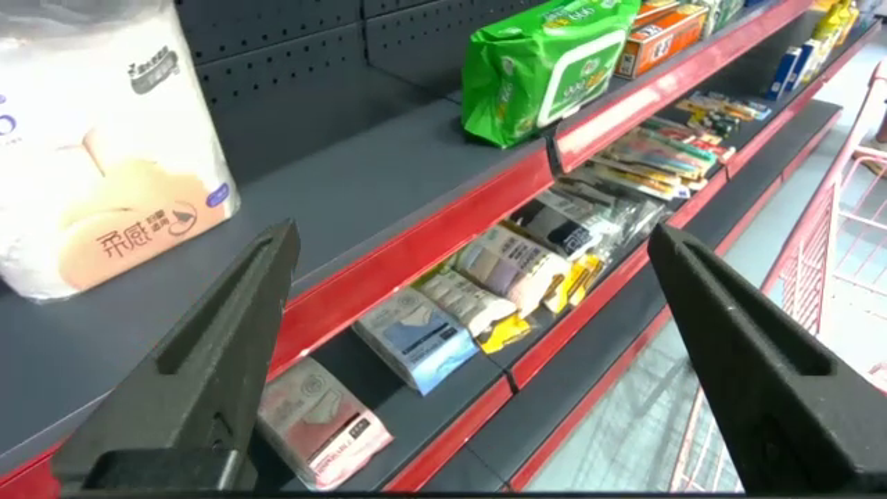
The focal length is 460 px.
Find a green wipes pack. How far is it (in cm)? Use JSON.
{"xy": [543, 56], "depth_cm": 36.1}
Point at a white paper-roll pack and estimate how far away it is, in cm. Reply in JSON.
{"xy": [118, 185], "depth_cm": 29.2}
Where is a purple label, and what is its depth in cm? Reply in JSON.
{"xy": [214, 200], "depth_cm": 34.4}
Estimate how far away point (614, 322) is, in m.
1.217
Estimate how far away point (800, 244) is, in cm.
74.2
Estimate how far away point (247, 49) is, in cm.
50.3
